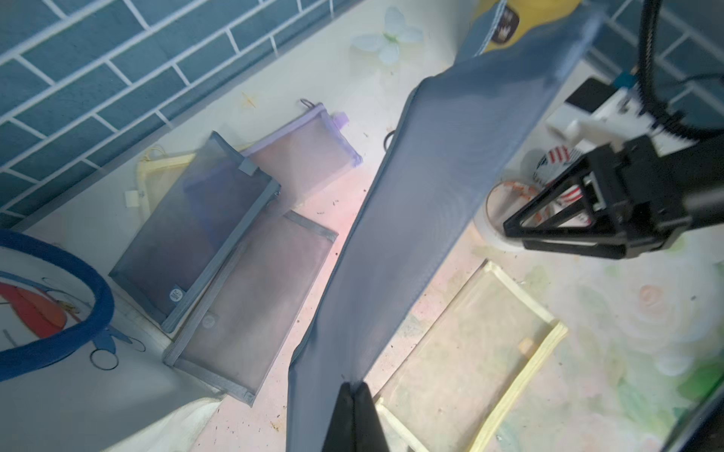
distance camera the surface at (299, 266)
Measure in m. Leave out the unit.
0.332
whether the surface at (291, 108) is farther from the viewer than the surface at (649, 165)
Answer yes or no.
Yes.
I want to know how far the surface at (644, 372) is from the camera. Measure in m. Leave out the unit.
0.303
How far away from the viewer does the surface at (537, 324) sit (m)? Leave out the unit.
0.315
